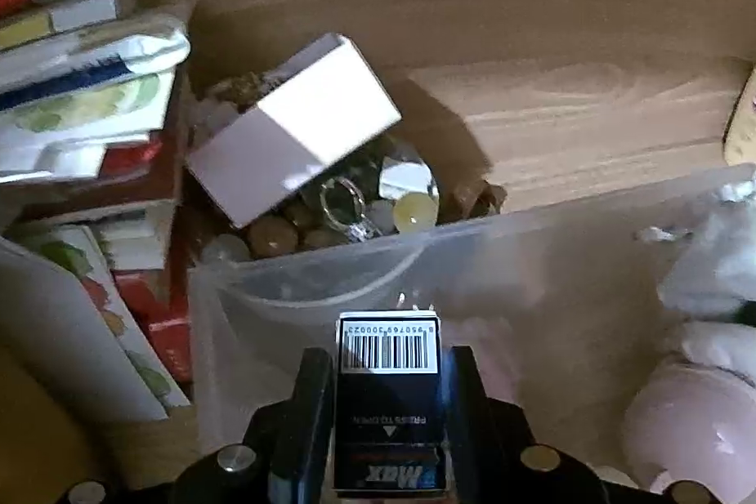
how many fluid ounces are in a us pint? 16 fluid ounces
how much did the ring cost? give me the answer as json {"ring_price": null, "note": "can't tell the price from a photo"}
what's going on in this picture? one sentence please a gripper is holding a small dark box with a barcode over a translucent plastic bin, with a tilted pale box, a ring, round beads or stones and a stack of books or papers around it on a wooden surface.
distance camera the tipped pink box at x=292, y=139 Close to 16.6 cm.
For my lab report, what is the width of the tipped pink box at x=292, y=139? 3.3 cm wide.
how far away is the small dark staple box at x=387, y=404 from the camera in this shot I'd say 11.7 cm.
